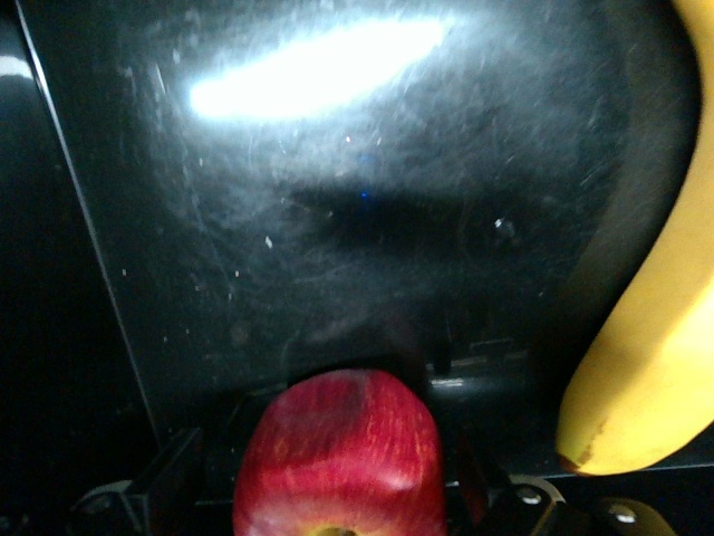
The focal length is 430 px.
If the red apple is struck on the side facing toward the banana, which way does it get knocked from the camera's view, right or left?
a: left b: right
a
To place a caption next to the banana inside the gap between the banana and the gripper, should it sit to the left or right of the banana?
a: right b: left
b
